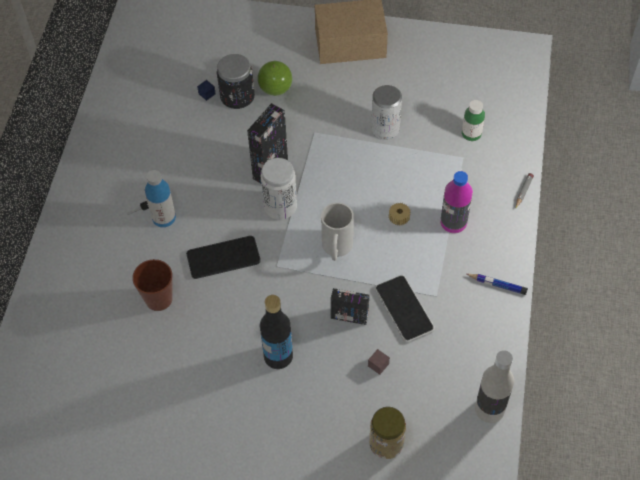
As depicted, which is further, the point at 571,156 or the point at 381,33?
the point at 571,156

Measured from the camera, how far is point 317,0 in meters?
3.627

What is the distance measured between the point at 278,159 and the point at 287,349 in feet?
1.377

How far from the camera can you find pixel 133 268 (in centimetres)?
239.0

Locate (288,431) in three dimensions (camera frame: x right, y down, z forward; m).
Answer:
(-0.062, 0.376, 2.187)

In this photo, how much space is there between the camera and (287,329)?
2.145 meters

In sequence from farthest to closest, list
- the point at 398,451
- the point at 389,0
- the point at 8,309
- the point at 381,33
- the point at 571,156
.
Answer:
the point at 389,0 → the point at 571,156 → the point at 381,33 → the point at 8,309 → the point at 398,451

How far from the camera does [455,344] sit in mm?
2282

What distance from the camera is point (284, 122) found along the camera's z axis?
7.916ft

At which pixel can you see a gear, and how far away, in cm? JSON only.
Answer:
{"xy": [399, 214], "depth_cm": 242.3}

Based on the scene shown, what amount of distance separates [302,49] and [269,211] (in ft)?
1.626

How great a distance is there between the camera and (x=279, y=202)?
2.384 m

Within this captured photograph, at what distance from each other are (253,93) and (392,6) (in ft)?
3.775

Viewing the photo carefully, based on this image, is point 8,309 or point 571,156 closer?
point 8,309

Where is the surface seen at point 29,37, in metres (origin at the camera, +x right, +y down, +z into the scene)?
(-0.875, -0.610, 3.353)

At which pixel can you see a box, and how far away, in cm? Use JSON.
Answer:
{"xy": [267, 139], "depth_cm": 237.8}

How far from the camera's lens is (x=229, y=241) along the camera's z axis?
7.914 ft

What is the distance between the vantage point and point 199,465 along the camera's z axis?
215.3 cm

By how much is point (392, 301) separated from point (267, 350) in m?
0.299
